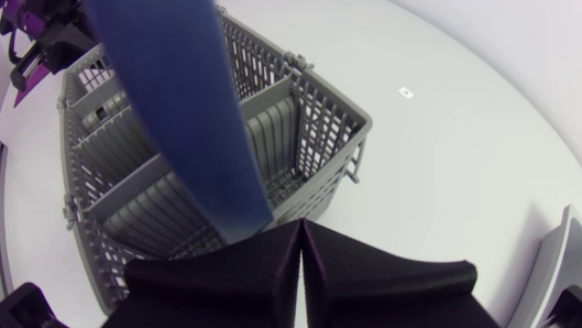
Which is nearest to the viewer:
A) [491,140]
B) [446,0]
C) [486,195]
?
[486,195]

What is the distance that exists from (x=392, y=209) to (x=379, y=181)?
31 millimetres

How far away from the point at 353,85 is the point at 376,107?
43 mm

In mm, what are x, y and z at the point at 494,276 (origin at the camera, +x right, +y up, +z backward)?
(207, -119, -174)

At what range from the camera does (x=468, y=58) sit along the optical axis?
356mm

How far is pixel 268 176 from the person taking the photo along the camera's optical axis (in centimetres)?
21.2

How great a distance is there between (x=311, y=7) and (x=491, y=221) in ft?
1.502

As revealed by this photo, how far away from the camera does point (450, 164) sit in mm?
241

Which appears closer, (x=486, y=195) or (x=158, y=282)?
(x=158, y=282)

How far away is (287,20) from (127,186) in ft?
1.234

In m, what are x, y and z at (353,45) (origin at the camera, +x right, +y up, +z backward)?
(0.094, 0.181, -0.344)

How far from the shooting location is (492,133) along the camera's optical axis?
10.50 inches

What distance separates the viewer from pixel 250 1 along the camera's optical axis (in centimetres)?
42.5

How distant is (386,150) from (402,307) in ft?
0.746

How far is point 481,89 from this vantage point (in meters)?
0.313

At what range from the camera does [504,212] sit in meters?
0.209

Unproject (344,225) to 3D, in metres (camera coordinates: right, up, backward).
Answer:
(0.046, -0.053, -0.210)

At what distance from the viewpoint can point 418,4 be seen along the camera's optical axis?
1.370ft

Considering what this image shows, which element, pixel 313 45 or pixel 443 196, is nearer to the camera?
pixel 443 196

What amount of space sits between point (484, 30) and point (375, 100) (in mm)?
341

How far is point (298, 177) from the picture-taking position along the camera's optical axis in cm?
22.8

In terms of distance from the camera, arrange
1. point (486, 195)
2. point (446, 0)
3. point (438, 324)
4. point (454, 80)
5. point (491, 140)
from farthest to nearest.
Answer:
point (446, 0), point (454, 80), point (491, 140), point (486, 195), point (438, 324)
